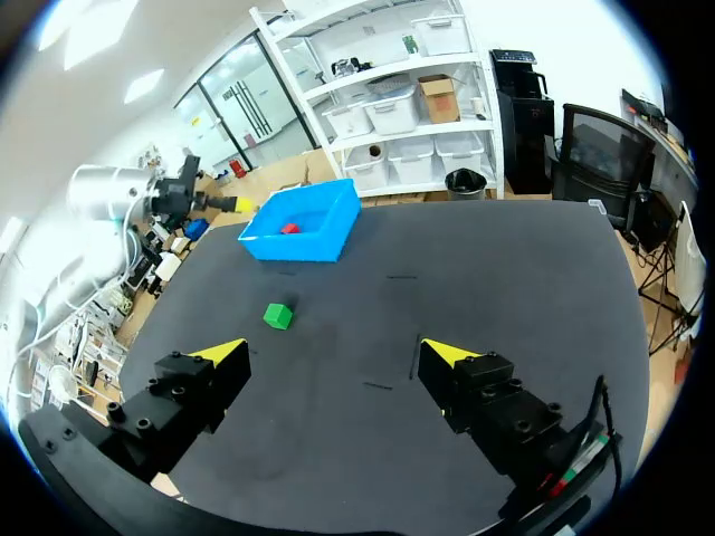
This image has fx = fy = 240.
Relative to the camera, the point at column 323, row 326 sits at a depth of 0.34 m.
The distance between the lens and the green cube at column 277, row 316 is 0.34 m.
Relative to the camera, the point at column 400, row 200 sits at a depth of 1.58 m.
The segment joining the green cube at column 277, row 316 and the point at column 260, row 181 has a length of 3.34 m.
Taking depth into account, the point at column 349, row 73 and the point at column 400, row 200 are 0.93 m apart.
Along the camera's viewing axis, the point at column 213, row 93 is 2.71 m out.
